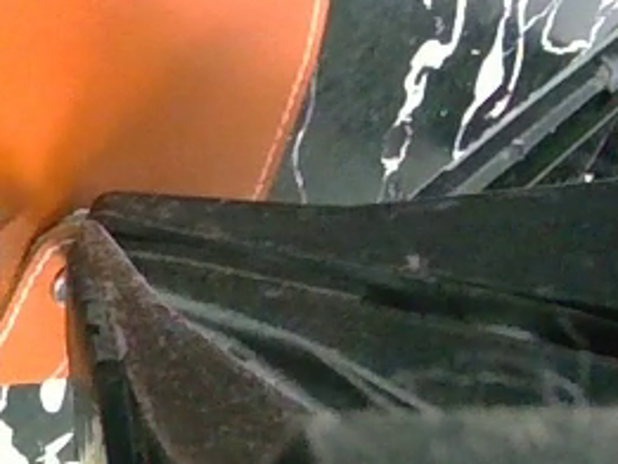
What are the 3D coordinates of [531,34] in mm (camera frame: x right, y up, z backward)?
(64, 60, -327)

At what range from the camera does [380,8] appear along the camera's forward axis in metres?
0.25

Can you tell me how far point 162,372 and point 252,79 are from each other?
0.10m

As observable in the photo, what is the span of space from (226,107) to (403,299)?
56mm

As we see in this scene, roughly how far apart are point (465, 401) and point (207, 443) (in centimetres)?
6.3

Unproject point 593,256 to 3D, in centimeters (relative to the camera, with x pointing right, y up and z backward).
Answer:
(3.1, -0.2, -13.0)

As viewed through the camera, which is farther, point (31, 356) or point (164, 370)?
point (31, 356)

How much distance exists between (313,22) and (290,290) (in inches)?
2.51

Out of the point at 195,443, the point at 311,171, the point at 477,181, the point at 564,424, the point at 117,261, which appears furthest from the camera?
the point at 477,181

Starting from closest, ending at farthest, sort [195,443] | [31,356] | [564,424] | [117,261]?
[564,424], [195,443], [117,261], [31,356]

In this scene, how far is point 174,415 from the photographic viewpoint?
79 millimetres

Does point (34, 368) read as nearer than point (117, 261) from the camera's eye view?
No

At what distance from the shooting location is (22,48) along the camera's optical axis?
137 millimetres

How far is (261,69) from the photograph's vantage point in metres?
0.18

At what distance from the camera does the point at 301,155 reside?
0.827ft

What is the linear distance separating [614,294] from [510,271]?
0.01 meters

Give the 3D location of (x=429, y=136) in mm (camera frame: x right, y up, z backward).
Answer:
(32, 28, -305)

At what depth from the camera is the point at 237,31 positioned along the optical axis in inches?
6.77

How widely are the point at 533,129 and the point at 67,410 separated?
0.20 m

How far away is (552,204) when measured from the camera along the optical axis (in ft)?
0.44

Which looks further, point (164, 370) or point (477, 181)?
point (477, 181)

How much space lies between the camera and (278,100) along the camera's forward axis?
189 mm

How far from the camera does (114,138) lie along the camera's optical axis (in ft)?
0.53
